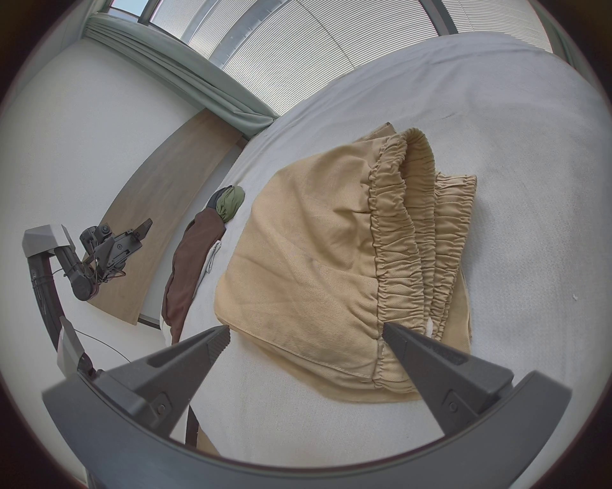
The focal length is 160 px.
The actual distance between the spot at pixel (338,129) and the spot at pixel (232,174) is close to 27 in.
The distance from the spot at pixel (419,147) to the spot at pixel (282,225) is 5 in.
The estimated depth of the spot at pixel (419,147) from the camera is 3 in.
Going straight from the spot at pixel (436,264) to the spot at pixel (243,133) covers 60 in.
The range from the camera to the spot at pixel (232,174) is 31 in.
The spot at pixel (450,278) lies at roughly 3 in from the camera.
